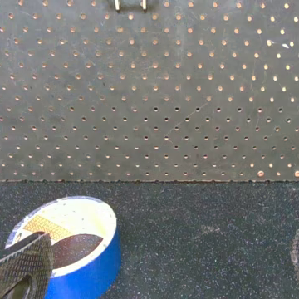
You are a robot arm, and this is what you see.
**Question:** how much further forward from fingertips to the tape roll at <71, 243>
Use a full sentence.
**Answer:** In the pointing direction, the distance still to close between the jaws and the tape roll at <71, 243> is 5.1 in.

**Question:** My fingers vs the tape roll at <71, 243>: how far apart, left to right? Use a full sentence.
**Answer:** The lateral move that lines the hand up with the tape roll at <71, 243> is 4.3 in left.

